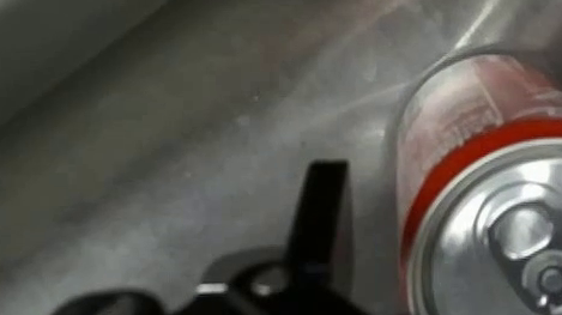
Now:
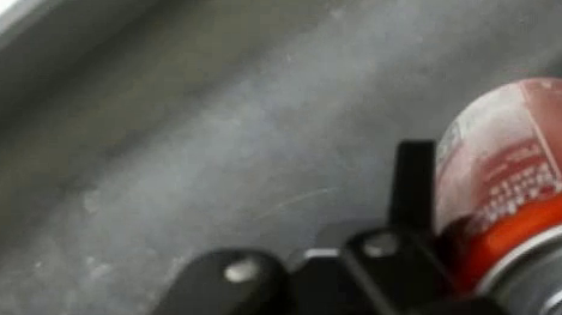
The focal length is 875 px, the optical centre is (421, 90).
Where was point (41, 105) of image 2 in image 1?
out of view
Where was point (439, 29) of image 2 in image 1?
[361, 136]
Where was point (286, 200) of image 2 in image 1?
out of view
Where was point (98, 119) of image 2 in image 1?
out of view
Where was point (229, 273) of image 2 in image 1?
on the gripper
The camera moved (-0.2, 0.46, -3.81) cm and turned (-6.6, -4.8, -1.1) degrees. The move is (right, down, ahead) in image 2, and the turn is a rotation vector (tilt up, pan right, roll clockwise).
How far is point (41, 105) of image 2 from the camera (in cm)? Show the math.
Match in image 1: out of view, so can't triangulate
Depth ≈ 30.8 cm
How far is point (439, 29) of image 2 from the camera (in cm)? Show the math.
Match in image 1: (361, 136)
Lens distortion: small
Without the rotation = (361, 136) rotated by (6.6, 4.8, 1.1) degrees = (435, 35)
Parallax in y = 35 − 29 = 6 px, too small to triangulate
Depth ≈ 30.0 cm
